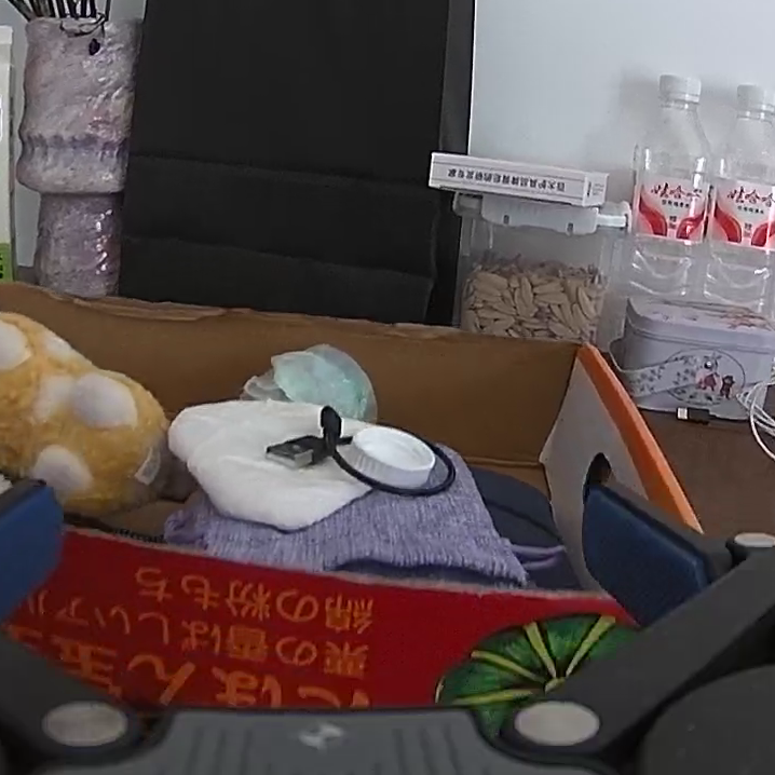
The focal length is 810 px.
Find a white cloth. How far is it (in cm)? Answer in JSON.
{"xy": [223, 443], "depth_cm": 26.4}
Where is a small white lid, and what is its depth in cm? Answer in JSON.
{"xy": [385, 452], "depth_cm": 27.0}
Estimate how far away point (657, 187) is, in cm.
55.3
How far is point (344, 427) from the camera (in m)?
0.309
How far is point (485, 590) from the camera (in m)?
0.175
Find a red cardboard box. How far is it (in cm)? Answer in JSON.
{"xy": [151, 623], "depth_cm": 19.0}
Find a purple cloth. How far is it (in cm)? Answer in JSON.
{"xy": [445, 535], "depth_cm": 22.0}
